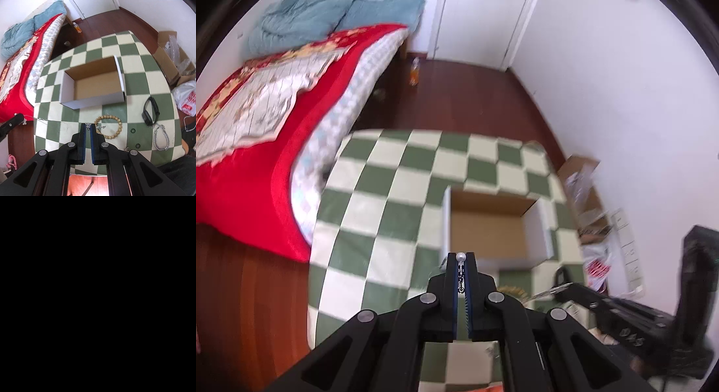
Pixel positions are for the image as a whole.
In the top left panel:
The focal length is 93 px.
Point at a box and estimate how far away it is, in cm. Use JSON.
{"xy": [96, 84], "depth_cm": 30.5}
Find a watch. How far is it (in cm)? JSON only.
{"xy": [150, 111], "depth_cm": 21.1}
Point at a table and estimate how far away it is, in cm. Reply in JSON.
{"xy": [141, 63], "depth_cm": 25.9}
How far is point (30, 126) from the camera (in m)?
1.028
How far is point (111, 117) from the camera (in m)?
0.249
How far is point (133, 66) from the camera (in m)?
0.269
